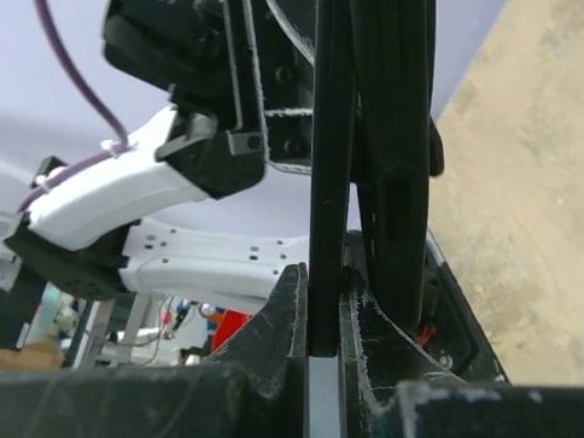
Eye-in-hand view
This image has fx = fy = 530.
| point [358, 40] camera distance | 8.7 cm |
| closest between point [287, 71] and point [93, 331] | point [287, 71] |
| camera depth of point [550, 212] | 45.5 cm |
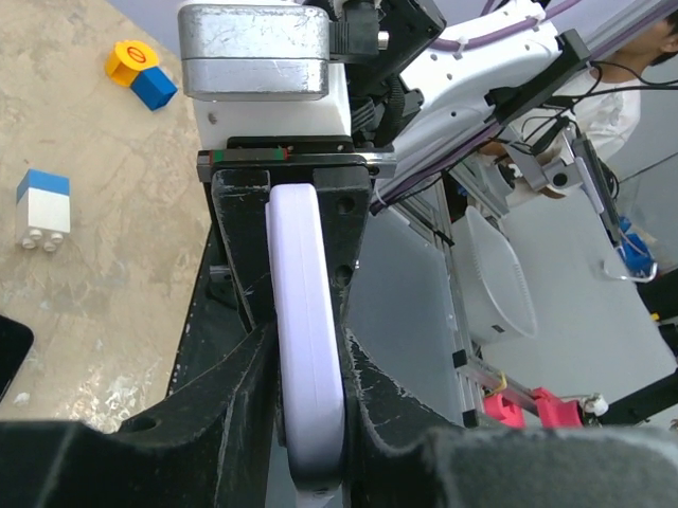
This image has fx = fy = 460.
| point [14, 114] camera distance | 42.5 cm |
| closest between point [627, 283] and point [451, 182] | point [451, 182] |
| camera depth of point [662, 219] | 255.5 cm |
